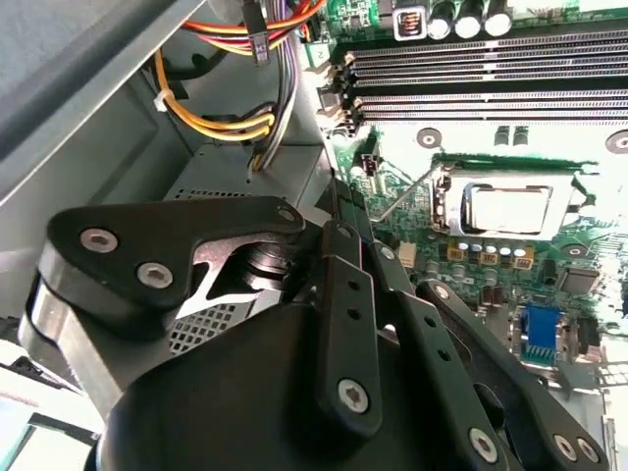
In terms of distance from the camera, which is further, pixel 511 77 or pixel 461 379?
pixel 511 77

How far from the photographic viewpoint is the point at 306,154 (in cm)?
21.7

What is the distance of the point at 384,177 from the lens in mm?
212

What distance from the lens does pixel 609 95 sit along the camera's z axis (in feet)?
0.441

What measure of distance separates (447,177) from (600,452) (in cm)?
13.2

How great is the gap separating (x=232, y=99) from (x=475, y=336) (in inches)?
6.78

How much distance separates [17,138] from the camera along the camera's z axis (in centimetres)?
6.4

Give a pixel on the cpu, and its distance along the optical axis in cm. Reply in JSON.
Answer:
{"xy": [504, 209], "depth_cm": 19.2}

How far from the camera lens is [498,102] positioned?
150 millimetres

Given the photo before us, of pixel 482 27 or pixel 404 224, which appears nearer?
pixel 482 27

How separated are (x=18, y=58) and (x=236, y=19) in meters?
0.125

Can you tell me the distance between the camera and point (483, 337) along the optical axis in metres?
0.107

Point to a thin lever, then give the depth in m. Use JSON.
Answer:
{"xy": [407, 192], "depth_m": 0.213}

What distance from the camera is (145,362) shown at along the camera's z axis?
0.228 ft

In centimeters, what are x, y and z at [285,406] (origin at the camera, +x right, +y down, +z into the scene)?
(-0.5, 2.9, 6.5)

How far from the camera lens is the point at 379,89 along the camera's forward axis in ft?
0.536

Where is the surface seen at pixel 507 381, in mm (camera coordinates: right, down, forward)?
(48, 36, 94)

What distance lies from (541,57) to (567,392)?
0.216 metres

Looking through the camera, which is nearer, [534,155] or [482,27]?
[482,27]
